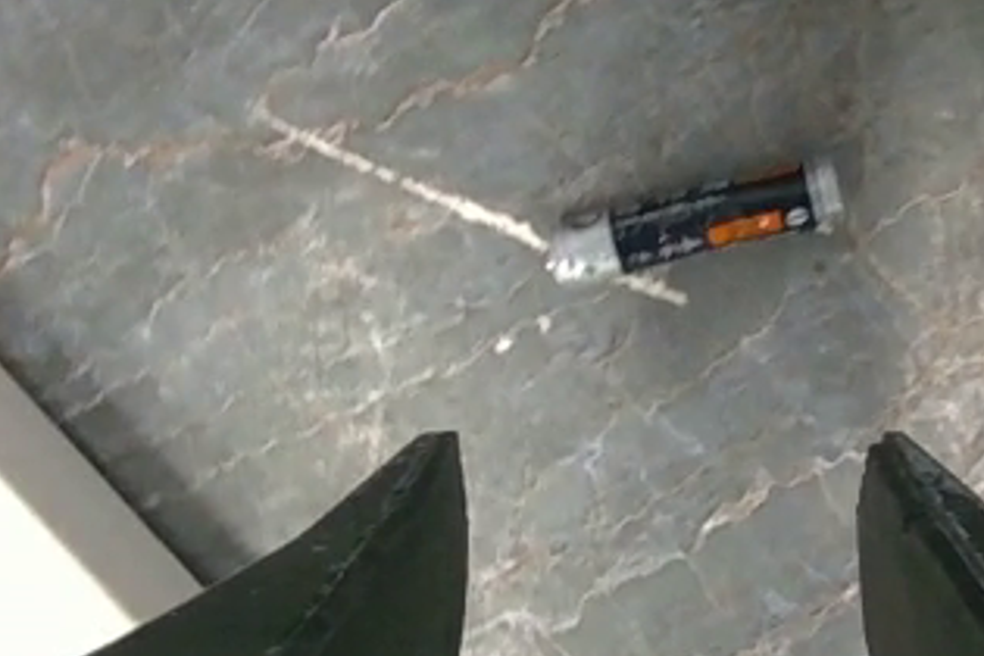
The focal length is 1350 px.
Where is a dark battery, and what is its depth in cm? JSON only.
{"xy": [735, 210], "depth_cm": 18.7}
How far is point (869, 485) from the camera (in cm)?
13.7
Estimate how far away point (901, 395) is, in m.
0.201
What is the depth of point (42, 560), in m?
0.192
